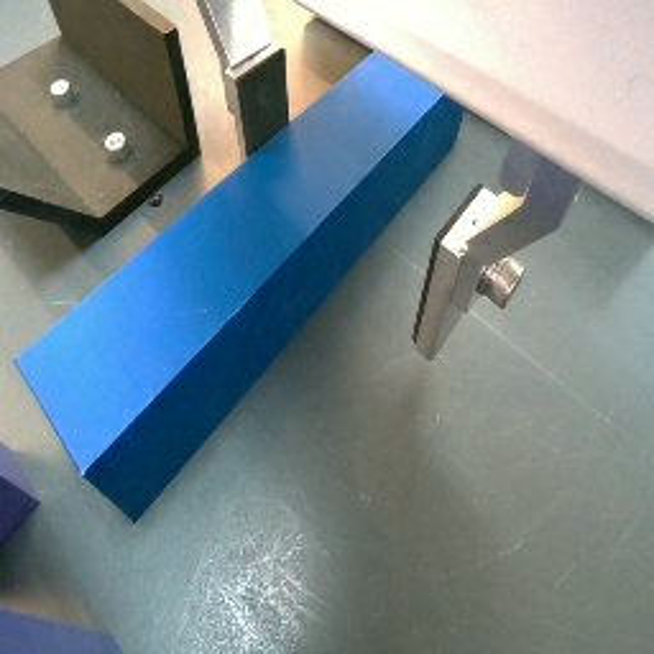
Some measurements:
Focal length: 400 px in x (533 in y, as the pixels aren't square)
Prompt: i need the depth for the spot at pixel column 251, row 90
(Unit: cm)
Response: 15.1 cm.

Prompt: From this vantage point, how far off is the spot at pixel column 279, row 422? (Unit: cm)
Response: 14.4 cm.

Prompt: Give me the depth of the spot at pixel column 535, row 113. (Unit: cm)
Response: 6.1 cm.

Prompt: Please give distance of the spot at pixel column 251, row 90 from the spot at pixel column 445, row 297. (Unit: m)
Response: 0.093 m.

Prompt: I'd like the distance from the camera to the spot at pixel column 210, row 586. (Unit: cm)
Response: 12.2 cm.

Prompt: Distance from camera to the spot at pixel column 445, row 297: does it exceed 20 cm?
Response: Nope.

